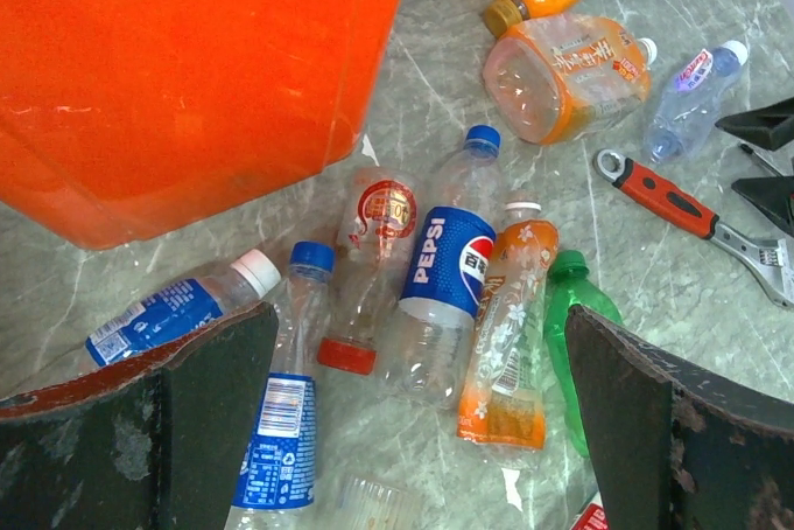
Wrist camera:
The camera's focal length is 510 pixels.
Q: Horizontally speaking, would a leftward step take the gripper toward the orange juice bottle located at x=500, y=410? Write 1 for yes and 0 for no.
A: 0
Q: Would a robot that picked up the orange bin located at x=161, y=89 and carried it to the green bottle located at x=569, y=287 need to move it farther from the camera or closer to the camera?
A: farther
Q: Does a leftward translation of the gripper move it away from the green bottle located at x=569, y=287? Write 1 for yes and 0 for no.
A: 1
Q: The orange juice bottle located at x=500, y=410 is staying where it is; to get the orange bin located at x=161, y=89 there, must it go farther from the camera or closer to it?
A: farther
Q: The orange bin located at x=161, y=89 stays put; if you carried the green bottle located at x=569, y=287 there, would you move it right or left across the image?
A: left
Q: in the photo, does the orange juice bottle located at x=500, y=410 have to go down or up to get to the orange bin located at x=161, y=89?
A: up
